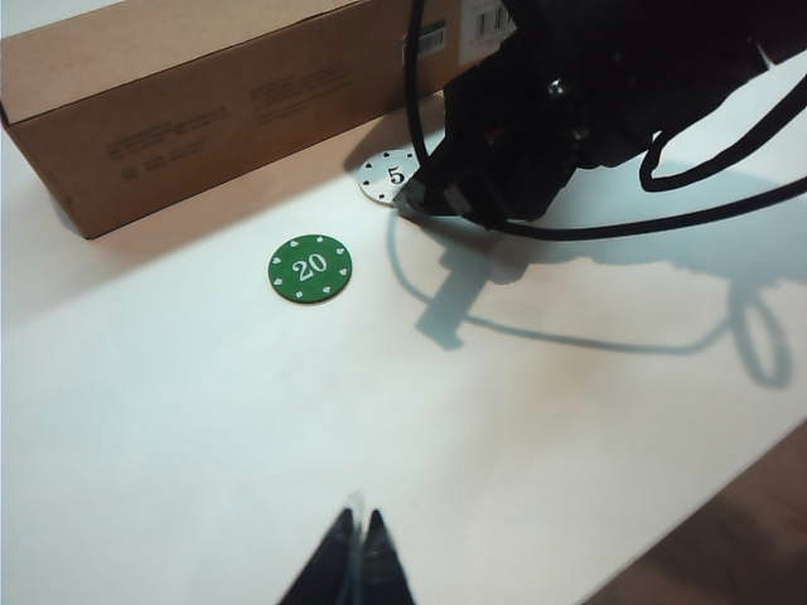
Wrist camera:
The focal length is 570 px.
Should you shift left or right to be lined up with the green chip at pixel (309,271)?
left
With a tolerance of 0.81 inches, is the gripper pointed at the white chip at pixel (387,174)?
yes
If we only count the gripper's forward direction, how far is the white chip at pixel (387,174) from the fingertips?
22.7 centimeters
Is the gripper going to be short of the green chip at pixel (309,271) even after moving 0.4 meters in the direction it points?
no
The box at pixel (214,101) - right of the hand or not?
no
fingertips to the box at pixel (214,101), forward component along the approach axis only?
20.6 centimeters
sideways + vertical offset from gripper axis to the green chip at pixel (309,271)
left: 4.0 centimeters; down: 3.4 centimeters
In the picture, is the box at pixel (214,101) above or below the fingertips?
above
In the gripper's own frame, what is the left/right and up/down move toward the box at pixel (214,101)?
left: 8.3 centimeters; up: 3.4 centimeters
